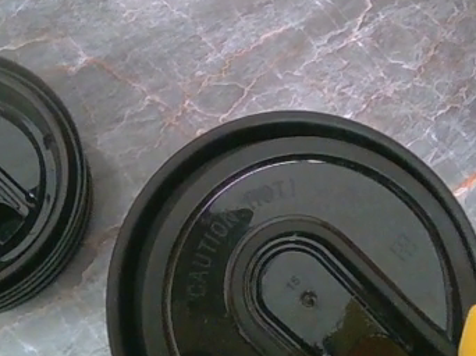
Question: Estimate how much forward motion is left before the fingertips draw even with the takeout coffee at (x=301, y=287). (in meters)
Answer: 0.021 m

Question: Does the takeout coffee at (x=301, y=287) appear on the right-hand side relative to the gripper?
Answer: yes

